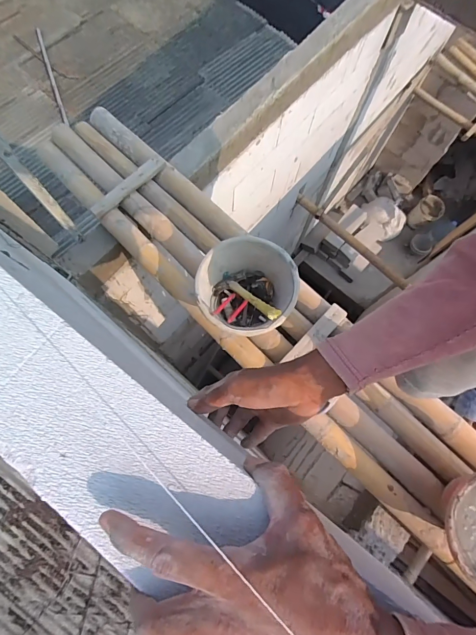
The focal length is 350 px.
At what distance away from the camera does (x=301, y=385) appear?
0.345 meters

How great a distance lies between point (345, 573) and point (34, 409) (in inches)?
9.15

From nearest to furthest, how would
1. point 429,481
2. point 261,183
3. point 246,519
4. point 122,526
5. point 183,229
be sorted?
point 122,526 < point 246,519 < point 429,481 < point 183,229 < point 261,183

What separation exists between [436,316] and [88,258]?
40.13 inches

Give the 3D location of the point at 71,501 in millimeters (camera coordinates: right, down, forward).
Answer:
(-115, 127, 243)

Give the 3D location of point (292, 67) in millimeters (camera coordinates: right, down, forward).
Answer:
(199, -921, 1303)

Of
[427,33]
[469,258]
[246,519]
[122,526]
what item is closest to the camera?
[122,526]

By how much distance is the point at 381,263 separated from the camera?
2.435 metres

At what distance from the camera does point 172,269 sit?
3.413 feet

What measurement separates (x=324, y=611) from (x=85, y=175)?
124.3 centimetres

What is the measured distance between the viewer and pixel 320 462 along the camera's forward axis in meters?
1.521

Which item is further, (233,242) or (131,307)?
(131,307)

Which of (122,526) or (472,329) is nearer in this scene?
(122,526)

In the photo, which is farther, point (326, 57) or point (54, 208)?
point (326, 57)

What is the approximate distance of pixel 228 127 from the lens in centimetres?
118.7

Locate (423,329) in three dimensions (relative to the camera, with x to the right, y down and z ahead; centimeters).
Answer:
(16.6, 1.1, 31.7)

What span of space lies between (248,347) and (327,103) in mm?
1354

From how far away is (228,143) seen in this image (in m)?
1.222

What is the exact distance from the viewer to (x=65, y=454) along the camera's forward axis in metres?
0.251

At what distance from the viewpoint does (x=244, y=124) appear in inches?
47.55

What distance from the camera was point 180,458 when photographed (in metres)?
0.253

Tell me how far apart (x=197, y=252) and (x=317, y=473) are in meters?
1.051

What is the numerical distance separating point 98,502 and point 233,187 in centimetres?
146.2
